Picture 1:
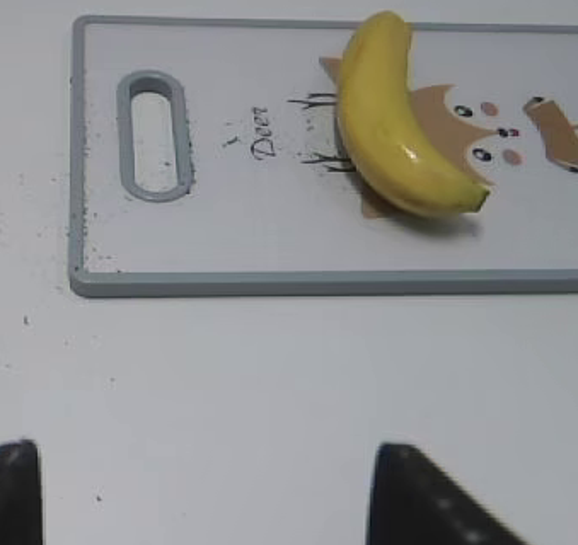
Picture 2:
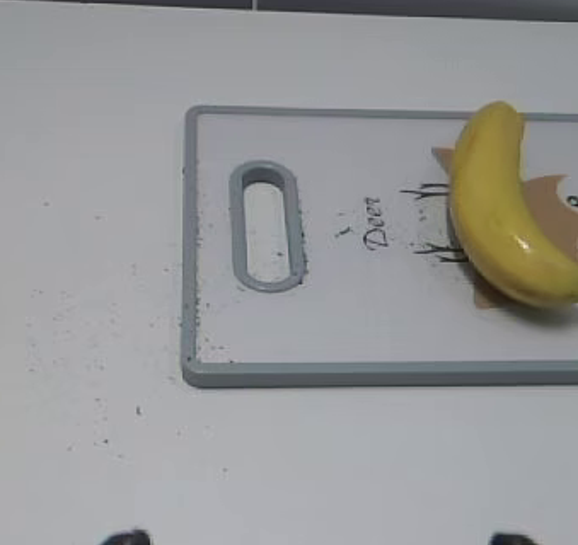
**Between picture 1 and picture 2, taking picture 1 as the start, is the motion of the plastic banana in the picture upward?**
no

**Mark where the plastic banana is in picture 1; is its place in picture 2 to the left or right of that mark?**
right

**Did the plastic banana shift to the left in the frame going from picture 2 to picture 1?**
yes

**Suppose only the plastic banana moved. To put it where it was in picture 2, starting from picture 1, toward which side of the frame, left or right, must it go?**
right

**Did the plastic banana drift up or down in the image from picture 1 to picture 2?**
down

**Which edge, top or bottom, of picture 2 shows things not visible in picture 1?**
top

